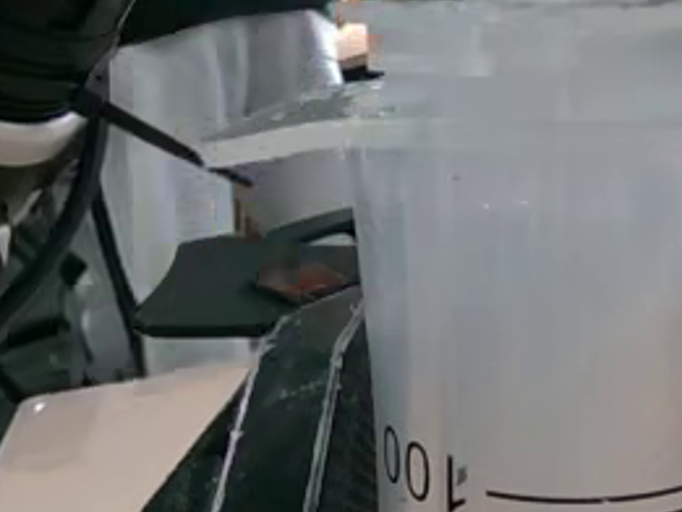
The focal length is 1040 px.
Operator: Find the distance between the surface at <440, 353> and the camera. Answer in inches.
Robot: roughly 3.1 inches
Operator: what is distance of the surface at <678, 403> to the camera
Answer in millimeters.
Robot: roughly 77 millimeters
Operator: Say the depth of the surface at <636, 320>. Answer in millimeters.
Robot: roughly 74 millimeters
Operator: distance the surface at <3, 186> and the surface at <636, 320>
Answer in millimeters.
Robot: roughly 188 millimeters
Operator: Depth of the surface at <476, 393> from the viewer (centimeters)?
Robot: roughly 7.8 centimeters
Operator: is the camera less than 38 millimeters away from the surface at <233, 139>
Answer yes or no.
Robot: no
